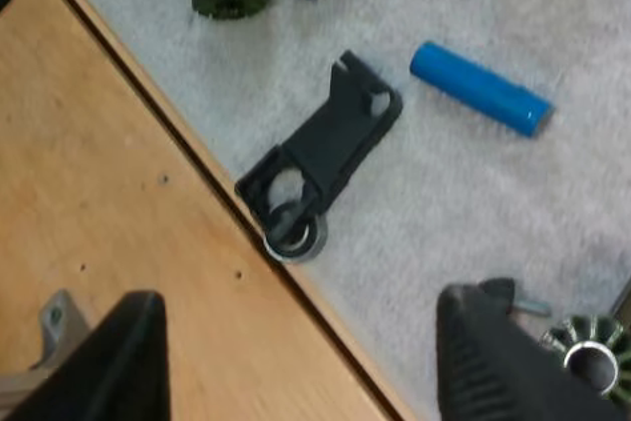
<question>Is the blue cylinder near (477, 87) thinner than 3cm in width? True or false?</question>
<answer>True.</answer>
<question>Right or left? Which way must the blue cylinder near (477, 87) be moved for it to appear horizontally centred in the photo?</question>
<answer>Left.</answer>
